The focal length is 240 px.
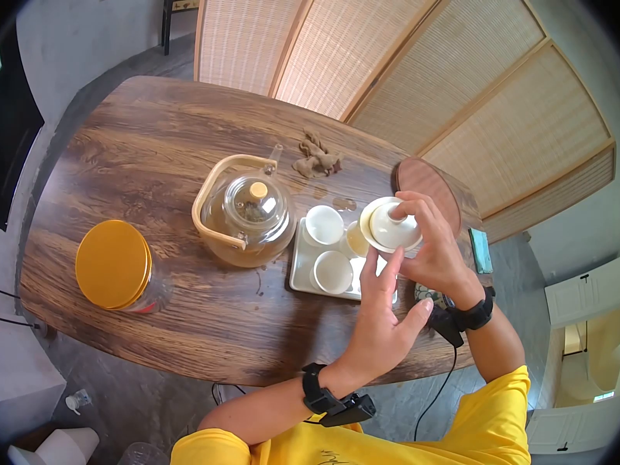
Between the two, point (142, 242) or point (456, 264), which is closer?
point (142, 242)

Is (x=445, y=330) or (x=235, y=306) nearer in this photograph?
(x=445, y=330)

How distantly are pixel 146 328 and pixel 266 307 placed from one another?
0.192m

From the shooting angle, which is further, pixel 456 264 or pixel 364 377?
pixel 456 264

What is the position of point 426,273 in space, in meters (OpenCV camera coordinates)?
(0.145, 0.050, 0.268)

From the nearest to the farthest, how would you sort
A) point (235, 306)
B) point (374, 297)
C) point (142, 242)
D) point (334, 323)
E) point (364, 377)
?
point (142, 242)
point (364, 377)
point (374, 297)
point (235, 306)
point (334, 323)

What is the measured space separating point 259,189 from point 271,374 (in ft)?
0.878

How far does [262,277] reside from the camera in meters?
0.362

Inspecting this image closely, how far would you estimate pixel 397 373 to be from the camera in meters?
0.379

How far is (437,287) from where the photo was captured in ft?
0.859

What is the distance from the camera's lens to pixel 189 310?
302 mm

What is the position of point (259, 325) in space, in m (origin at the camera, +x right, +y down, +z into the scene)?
(-0.076, 0.140, 0.335)

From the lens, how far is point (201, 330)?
0.300 m

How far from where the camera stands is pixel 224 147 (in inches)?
16.59

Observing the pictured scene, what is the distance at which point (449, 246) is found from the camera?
0.854 ft

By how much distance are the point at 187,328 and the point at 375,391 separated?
3.961 feet

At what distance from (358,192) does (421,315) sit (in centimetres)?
32.9

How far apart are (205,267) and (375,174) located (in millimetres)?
424

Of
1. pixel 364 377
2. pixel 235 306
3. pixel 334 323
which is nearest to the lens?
pixel 364 377

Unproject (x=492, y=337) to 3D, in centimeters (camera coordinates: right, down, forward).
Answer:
(25.6, 14.2, 23.5)

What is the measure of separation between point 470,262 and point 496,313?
0.394 m

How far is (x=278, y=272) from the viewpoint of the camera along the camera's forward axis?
372 millimetres

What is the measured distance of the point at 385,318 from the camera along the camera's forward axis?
0.231m
